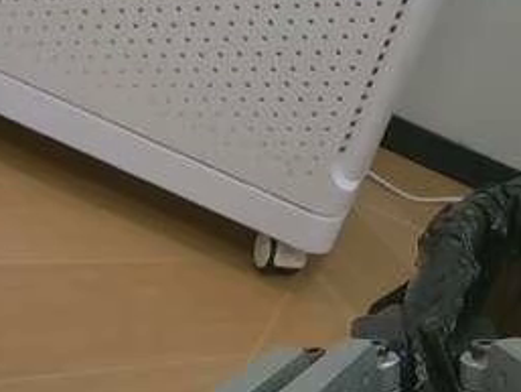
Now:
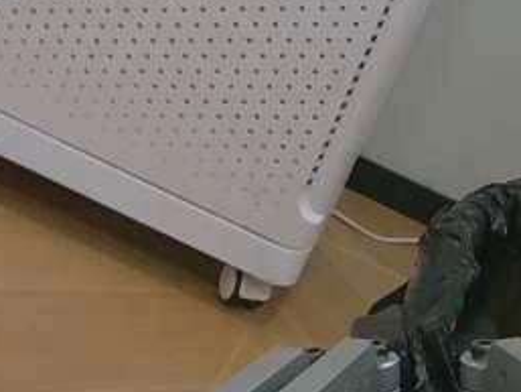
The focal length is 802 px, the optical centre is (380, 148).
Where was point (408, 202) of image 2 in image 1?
[443, 160]
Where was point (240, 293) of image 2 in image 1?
[275, 261]
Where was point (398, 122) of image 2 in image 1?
[430, 80]
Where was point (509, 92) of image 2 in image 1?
out of view
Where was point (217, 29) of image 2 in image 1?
out of view
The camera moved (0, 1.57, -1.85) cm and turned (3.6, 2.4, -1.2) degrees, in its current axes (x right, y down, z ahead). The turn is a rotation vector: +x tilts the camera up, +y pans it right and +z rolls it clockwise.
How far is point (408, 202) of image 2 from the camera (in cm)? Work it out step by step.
Same point in image 1: (443, 160)
Lens distortion: small
Corrected for the turn = (443, 160) rotated by (-3.6, -2.4, 1.2) degrees = (409, 211)
Parallax in y = 211 - 202 = 9 px, too small to triangulate
Depth by eye: about 129.6 cm
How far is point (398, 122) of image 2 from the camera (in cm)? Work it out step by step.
Same point in image 1: (430, 80)
Lens distortion: small
Corrected for the turn = (430, 80) rotated by (-3.6, -2.4, 1.2) degrees = (397, 131)
Parallax in y = 131 - 122 = 9 px, too small to triangulate
Depth by eye: about 128.1 cm
